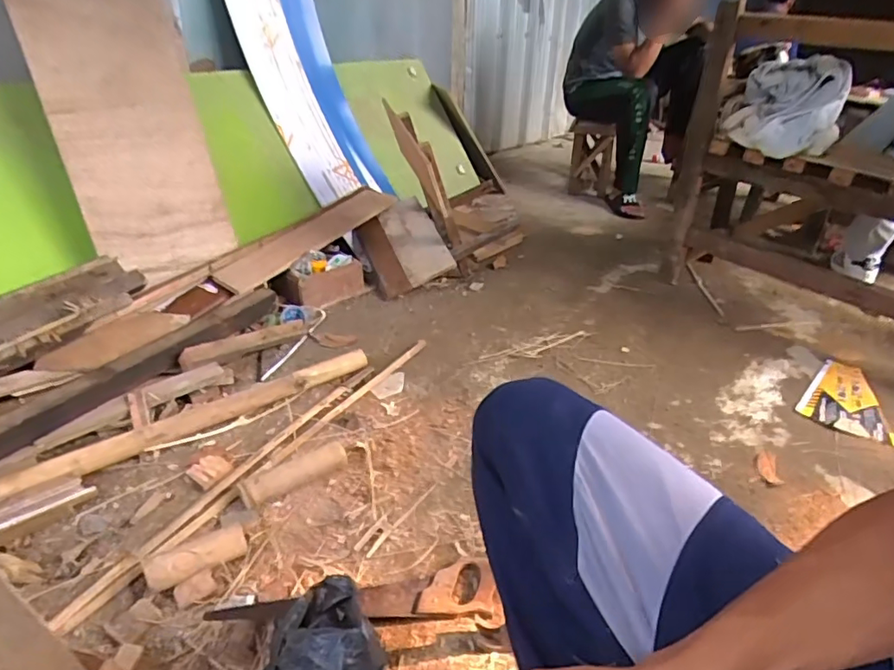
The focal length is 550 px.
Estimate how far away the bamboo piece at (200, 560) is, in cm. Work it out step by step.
Endpoints: (145, 580), (245, 535)
Actual size ≈ 16.9 cm
Size in the image = √((245 - 145)² + (580 - 535)²) = 110 px
Distance = focal length · actual size / size in the image = 550 · 16.9 / 110 = 84.5 cm
